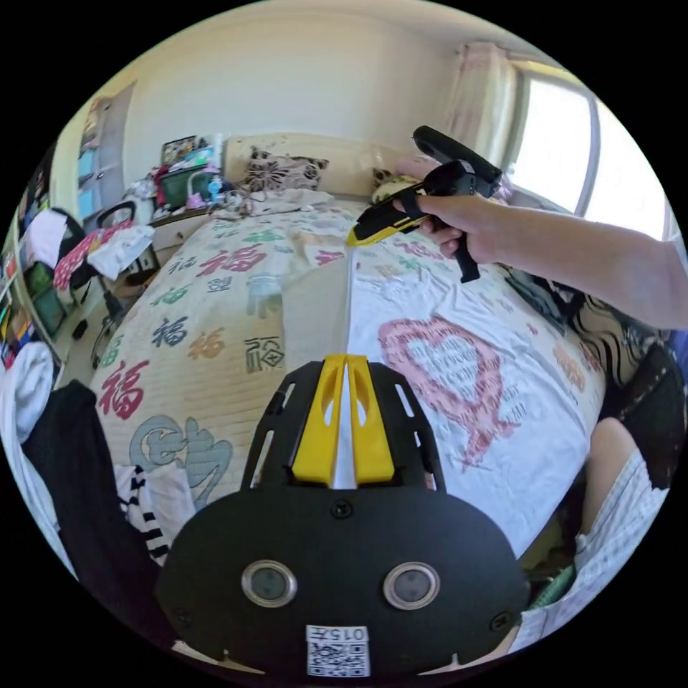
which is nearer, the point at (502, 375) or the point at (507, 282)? The point at (502, 375).
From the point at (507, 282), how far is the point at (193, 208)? 2585 millimeters.
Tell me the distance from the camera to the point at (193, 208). 1243 millimeters.
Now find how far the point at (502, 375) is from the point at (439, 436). 263 millimeters.
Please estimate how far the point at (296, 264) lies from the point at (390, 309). 356 millimeters.
